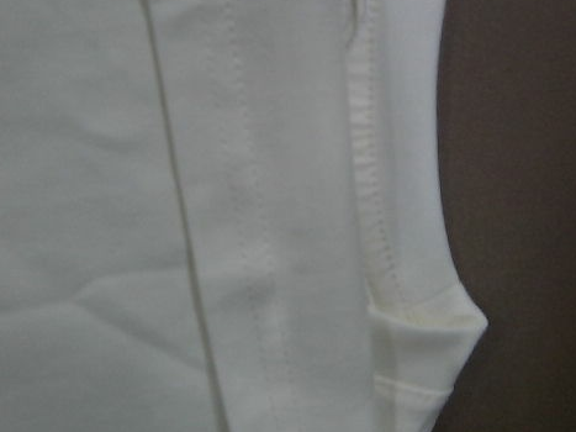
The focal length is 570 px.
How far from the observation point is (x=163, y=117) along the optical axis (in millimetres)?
131

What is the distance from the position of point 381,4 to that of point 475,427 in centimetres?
12.4

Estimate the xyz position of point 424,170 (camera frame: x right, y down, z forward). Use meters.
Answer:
(0.035, -0.012, 0.145)

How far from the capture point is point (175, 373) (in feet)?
0.481

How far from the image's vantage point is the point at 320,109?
0.440ft

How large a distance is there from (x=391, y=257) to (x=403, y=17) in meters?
0.060

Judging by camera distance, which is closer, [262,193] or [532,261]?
[262,193]

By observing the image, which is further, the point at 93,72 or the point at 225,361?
the point at 225,361

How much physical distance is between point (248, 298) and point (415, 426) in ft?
0.207

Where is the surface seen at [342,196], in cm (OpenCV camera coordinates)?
(1.3, -0.5, 14.1)

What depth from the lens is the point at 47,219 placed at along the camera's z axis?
13.3 centimetres

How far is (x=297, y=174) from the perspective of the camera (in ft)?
0.450

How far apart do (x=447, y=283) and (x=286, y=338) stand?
0.046 metres

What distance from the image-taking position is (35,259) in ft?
0.439

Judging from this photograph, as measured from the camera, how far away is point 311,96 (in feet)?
0.436

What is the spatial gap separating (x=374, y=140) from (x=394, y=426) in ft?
0.265

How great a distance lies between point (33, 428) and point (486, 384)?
0.122m

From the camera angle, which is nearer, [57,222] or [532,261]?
[57,222]

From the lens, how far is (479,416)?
0.170m

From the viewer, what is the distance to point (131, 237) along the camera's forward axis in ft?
0.450

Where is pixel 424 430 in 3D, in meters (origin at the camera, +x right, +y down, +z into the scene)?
(0.039, 0.061, 0.165)
